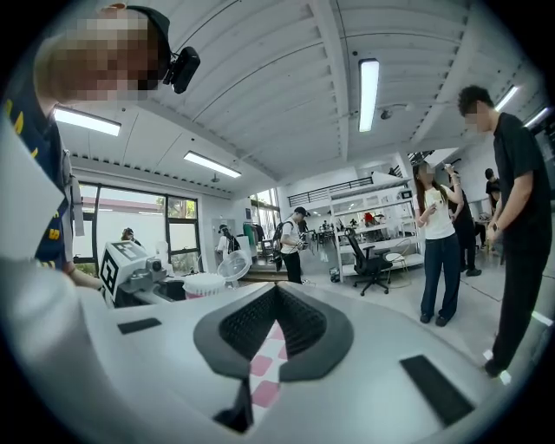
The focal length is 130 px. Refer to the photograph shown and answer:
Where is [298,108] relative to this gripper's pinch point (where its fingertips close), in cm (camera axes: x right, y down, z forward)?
(30.6, -164.1, 145.0)

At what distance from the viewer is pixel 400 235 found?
13.251 ft

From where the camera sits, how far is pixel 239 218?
482.9cm

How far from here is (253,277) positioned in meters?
3.470

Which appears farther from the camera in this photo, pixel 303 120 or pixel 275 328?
pixel 303 120

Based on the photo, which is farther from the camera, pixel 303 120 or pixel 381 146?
pixel 381 146

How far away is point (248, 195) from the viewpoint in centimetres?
431.5

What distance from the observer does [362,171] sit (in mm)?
7415

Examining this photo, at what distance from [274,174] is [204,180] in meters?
1.977

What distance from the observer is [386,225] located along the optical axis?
2.268 m

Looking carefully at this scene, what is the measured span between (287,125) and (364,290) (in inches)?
117.13

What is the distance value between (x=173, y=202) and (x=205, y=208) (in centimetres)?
91.2

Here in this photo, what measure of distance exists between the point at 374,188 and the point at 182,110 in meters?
3.709

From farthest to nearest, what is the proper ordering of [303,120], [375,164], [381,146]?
[375,164] > [381,146] > [303,120]

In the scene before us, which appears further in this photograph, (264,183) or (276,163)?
(264,183)

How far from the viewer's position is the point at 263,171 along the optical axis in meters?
3.054

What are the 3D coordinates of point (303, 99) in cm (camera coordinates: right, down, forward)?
(33.8, -161.2, 139.0)

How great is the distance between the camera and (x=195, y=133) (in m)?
1.462

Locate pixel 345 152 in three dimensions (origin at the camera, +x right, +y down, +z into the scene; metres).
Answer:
(1.493, -1.471, 2.532)

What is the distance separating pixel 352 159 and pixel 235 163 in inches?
111.26

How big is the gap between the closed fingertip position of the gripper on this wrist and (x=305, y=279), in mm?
3225

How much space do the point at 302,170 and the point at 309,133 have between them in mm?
1364

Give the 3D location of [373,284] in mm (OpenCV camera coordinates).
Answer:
(1751, 1204, 1951)

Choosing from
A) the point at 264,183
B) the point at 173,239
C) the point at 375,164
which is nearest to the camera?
the point at 173,239

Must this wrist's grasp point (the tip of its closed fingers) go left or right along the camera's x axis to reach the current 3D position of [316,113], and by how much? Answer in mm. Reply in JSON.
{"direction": "right", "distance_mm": 590}

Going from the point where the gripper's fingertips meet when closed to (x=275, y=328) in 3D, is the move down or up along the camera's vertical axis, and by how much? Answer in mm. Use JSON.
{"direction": "down", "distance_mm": 431}

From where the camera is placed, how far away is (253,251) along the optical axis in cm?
479.7
